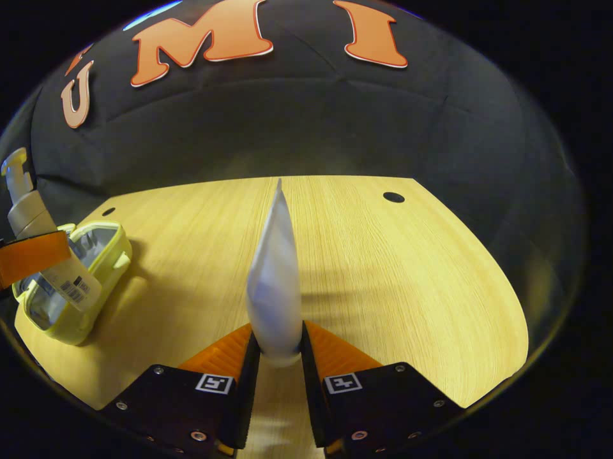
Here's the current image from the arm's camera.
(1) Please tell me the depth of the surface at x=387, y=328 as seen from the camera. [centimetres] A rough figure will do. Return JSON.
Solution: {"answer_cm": 21}
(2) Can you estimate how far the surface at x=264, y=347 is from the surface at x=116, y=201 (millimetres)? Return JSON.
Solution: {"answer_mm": 807}
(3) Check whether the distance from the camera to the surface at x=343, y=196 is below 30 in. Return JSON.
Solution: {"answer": true}
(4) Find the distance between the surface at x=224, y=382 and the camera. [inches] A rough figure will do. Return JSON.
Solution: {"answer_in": 2}
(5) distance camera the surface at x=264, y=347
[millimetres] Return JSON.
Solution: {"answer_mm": 103}
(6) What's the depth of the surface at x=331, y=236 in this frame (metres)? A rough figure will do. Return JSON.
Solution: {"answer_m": 0.35}
